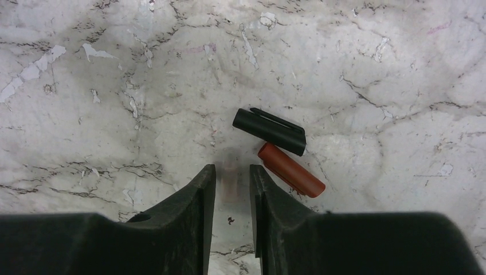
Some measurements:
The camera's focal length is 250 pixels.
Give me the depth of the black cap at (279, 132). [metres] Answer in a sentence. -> Measured from the camera, the black cap at (279, 132) is 0.14 metres away.
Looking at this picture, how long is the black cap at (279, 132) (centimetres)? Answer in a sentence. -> The real-world length of the black cap at (279, 132) comes to approximately 4 centimetres.
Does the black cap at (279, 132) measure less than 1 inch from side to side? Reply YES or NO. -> YES.
